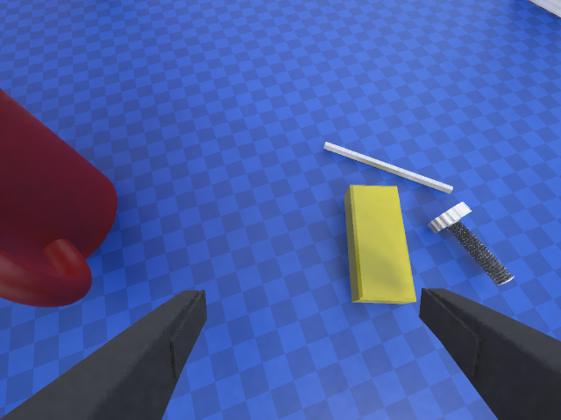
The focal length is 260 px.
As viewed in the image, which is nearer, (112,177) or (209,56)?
(112,177)

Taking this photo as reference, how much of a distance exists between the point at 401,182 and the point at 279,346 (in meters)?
0.11

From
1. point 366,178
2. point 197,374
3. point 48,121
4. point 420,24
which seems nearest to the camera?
point 197,374

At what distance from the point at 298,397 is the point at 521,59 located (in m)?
0.26

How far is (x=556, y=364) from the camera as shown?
0.05m

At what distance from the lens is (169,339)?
66 millimetres

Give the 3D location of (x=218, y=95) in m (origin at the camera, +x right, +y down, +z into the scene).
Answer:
(-0.042, -0.078, 0.176)

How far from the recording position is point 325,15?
0.21 metres

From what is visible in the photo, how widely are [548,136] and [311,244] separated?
0.537 ft

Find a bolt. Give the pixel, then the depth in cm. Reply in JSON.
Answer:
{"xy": [471, 242], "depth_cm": 11.9}

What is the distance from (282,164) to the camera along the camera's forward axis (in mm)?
153

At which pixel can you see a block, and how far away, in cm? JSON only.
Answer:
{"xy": [377, 246], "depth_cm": 11.5}

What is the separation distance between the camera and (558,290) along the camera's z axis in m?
0.12

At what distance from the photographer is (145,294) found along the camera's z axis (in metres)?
0.12

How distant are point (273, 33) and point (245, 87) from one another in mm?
61

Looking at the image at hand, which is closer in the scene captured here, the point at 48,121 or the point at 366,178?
the point at 366,178

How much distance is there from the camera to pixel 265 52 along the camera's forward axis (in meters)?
0.19

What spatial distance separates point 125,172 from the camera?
152mm

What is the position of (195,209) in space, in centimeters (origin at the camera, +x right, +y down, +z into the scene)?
(-4.6, 0.0, 14.1)
